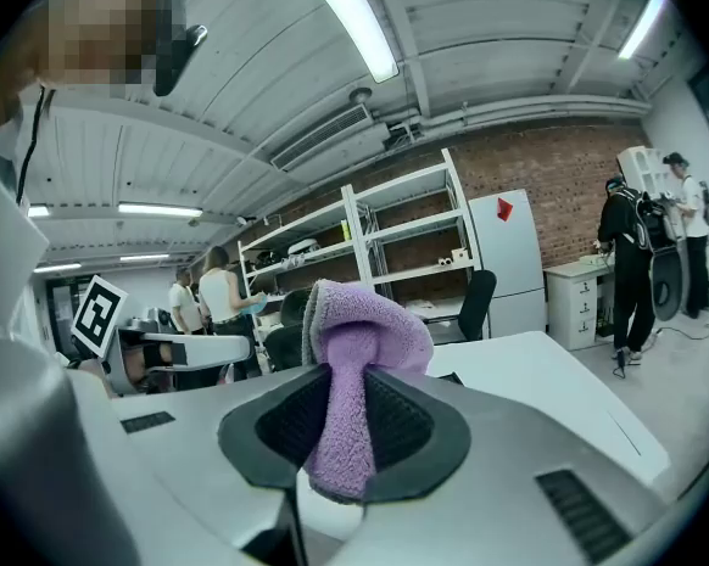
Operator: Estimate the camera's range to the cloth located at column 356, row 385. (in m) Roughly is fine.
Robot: about 0.1 m
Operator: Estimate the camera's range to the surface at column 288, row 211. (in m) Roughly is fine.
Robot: about 3.0 m
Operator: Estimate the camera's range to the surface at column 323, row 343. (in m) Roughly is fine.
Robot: about 0.1 m
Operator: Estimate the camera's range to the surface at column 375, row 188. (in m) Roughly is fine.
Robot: about 1.6 m
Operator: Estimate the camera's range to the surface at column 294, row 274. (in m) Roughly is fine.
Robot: about 3.0 m
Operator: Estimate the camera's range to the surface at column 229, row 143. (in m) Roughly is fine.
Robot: about 1.5 m
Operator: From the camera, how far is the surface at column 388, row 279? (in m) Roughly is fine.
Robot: about 1.7 m
